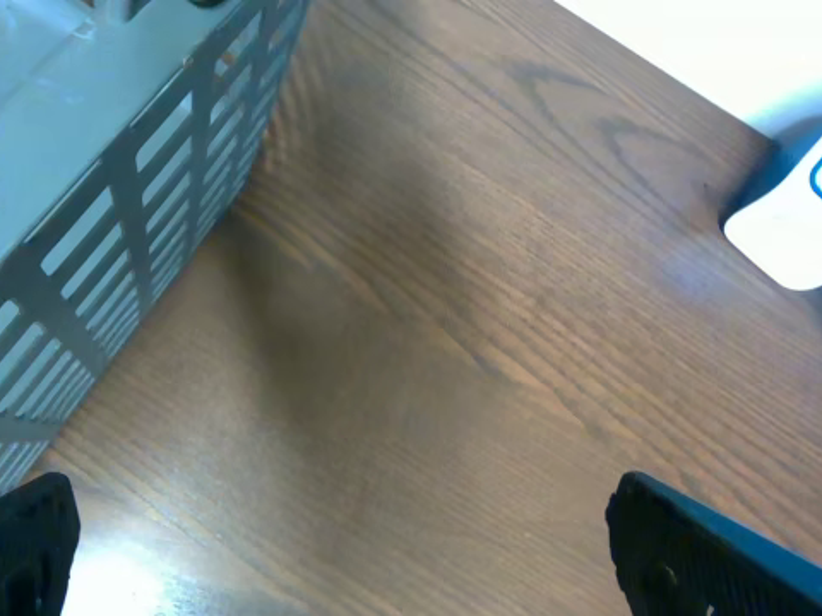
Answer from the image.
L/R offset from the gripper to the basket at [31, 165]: left: 6 cm
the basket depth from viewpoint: 11 cm
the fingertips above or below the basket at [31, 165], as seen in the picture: below
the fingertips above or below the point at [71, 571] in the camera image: above
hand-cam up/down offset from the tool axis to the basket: up: 5 cm
